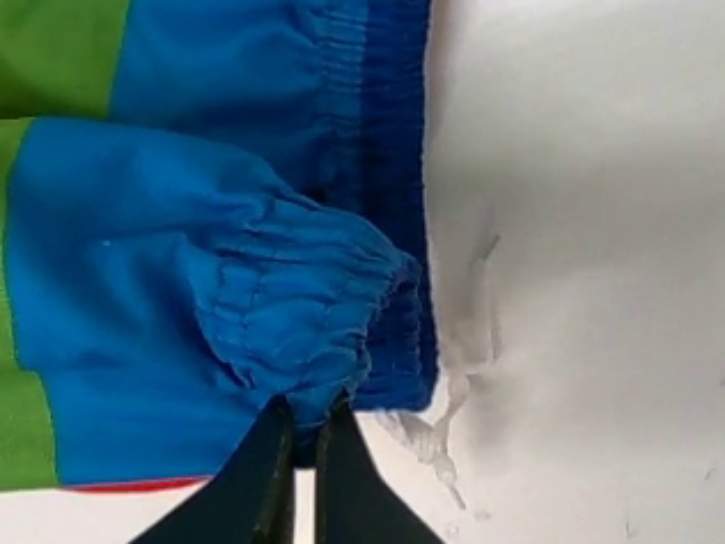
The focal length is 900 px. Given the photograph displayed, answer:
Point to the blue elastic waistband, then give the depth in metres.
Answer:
(303, 329), 0.151 metres

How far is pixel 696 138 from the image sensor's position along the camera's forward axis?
242mm

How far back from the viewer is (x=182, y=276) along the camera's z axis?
16.4cm

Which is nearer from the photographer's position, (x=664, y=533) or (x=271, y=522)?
(x=271, y=522)

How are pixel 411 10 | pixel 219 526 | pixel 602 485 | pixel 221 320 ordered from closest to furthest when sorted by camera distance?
1. pixel 219 526
2. pixel 221 320
3. pixel 411 10
4. pixel 602 485

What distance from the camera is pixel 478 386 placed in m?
0.293

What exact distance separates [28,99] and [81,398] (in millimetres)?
103

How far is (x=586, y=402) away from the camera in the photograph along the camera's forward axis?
0.287m

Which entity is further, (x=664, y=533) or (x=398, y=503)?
(x=664, y=533)

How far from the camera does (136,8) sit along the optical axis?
0.750 ft

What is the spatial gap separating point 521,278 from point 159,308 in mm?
136

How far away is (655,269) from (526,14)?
8.2cm

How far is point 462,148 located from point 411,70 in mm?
34

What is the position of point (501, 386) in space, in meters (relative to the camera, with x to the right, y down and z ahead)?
(0.045, 0.037, 0.291)

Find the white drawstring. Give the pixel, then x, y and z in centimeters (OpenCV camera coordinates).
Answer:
[432,439], at (2.4, 5.8, 30.7)

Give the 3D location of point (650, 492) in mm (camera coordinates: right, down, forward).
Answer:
(96, 73, 297)

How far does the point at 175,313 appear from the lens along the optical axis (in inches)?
6.51

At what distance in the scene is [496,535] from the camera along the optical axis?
12.62 inches

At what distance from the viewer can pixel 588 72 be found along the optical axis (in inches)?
9.49
